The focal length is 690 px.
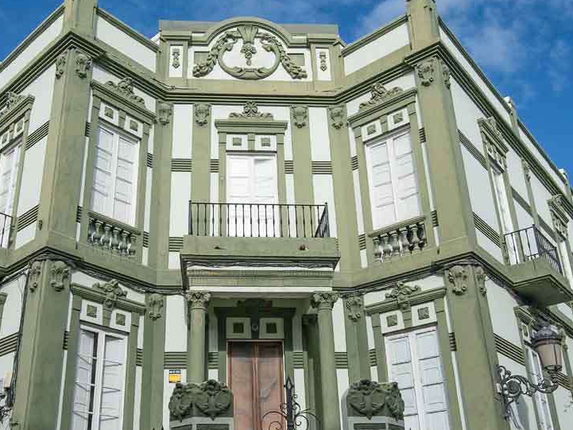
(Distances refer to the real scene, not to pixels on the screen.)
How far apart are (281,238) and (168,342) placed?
2.99m

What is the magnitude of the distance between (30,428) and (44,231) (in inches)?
138

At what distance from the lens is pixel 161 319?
13420mm

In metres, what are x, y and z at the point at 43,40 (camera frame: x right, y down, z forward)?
(-5.41, -3.87, 15.18)

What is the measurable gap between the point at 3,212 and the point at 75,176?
7.25ft

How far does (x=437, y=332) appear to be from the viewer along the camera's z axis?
12.8 meters

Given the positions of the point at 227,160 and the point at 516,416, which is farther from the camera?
the point at 227,160

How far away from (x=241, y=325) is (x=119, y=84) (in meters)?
5.82

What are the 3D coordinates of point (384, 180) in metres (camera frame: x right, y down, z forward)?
(2.07, -0.72, 14.75)

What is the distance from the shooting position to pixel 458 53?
1621cm

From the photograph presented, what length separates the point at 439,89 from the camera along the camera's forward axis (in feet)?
47.1

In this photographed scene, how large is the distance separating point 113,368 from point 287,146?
20.4 feet

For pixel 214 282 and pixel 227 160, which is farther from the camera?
pixel 227 160

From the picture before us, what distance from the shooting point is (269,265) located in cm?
1310

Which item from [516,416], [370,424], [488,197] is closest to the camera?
[370,424]

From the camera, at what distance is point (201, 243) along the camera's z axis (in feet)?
42.8

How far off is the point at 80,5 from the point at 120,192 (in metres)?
4.17

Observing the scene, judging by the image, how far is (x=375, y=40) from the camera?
52.8 feet

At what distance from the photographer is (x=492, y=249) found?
14.3 meters

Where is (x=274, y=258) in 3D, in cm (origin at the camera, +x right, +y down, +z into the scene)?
(-23, 83, 1309)

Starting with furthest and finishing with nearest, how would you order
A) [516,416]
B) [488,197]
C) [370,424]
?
[488,197] > [516,416] > [370,424]

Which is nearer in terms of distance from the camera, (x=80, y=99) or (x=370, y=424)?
(x=370, y=424)

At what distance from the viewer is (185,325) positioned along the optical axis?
44.2 ft
